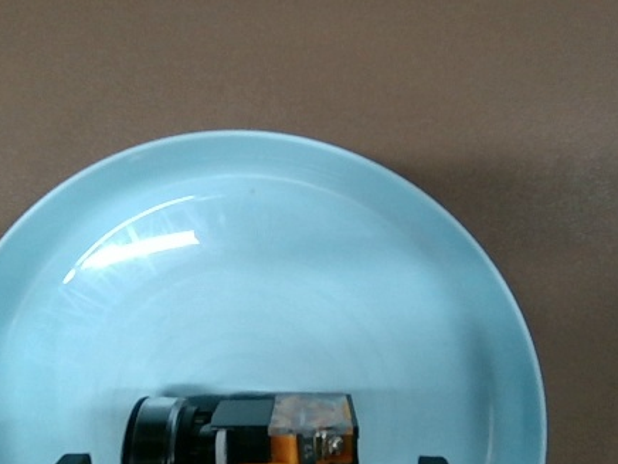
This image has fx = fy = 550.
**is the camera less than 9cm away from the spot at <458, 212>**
No.

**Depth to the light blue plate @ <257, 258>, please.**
Approx. 17.5cm.

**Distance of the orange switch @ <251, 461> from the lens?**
Approx. 14.5cm.

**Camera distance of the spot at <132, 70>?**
Approx. 17.8cm.

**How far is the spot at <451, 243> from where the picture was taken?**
Approx. 16.4cm.

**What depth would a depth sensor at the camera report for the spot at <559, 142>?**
Approx. 17.9cm.

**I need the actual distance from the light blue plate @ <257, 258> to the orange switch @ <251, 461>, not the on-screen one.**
Approx. 6.2cm.

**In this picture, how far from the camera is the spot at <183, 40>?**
Approx. 17.8cm.

